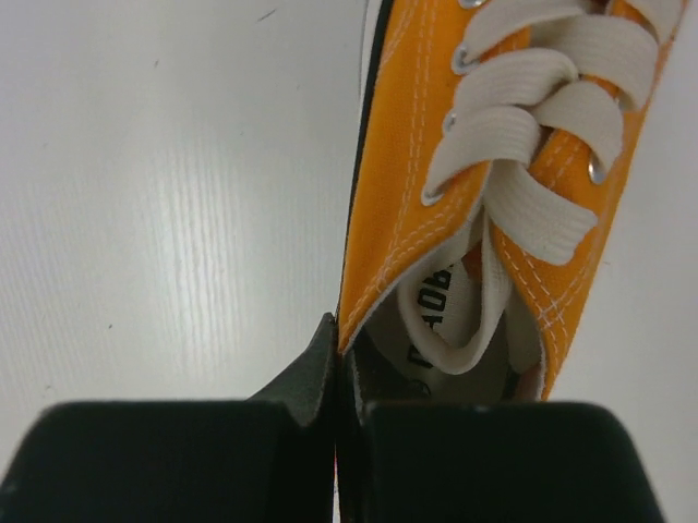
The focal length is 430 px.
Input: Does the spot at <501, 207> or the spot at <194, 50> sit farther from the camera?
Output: The spot at <194, 50>, by depth.
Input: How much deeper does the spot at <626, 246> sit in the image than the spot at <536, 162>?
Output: Around 0.147 m, I think.
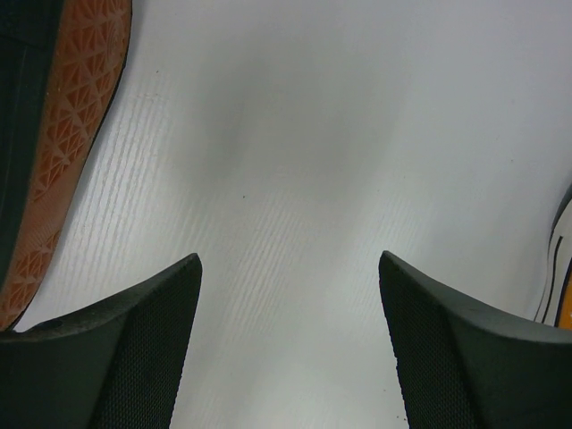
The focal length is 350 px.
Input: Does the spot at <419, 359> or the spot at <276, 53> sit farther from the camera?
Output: The spot at <276, 53>, by depth.
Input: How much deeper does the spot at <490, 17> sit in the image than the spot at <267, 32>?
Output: Around 0.044 m, I think.
